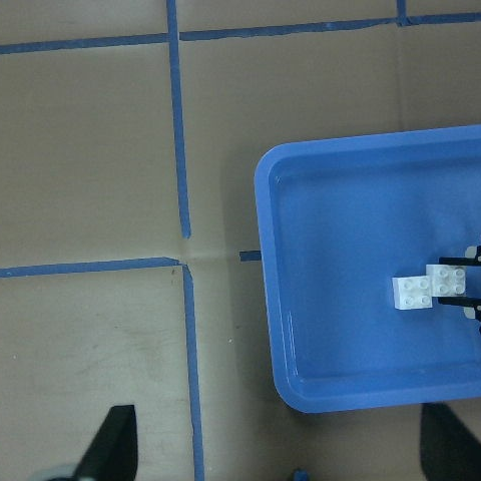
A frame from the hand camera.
### How far is the tray at x=269, y=301 from my fingertips?
29.7 centimeters

